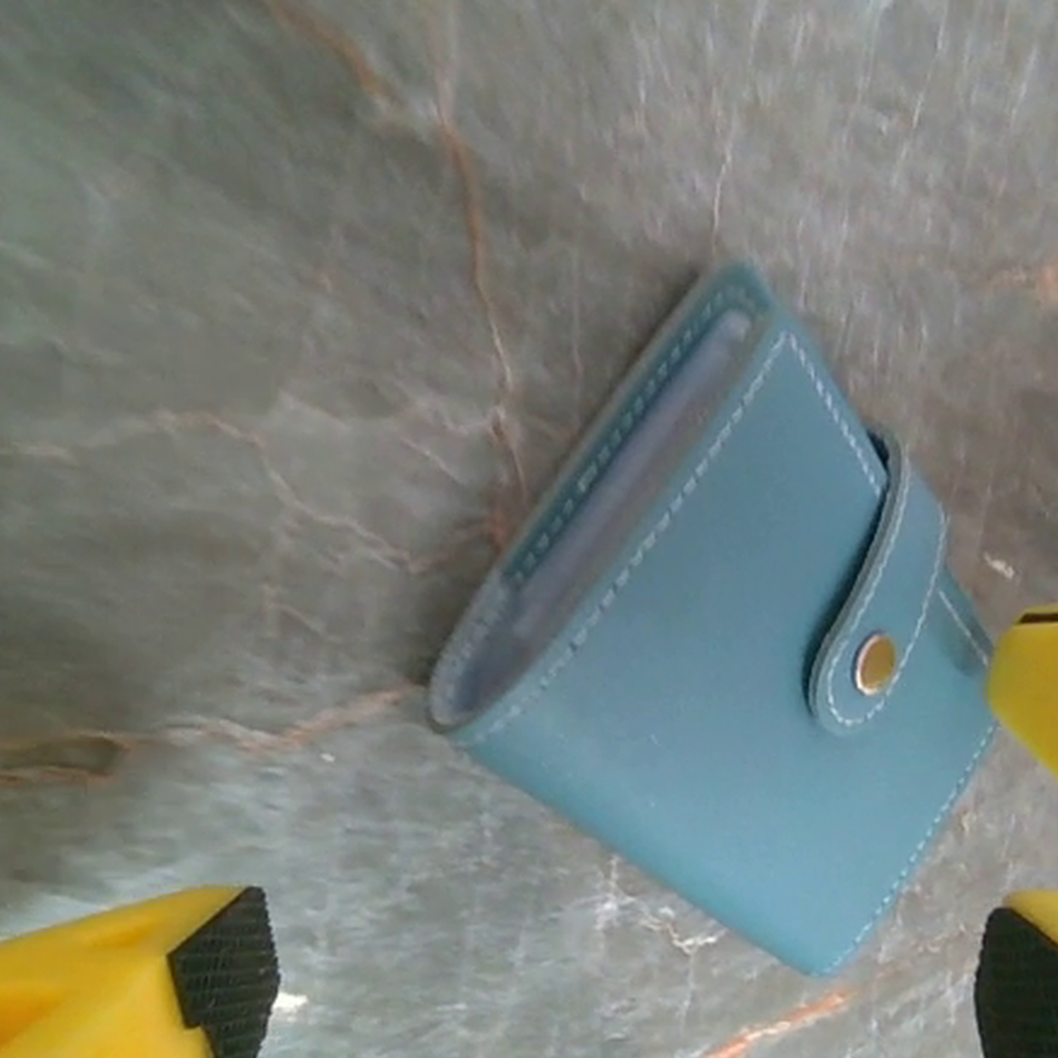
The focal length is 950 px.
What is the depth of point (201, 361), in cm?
9.9
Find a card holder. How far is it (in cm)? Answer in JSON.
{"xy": [718, 653], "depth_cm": 13.3}
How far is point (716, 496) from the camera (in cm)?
12.7
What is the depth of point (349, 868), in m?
0.123
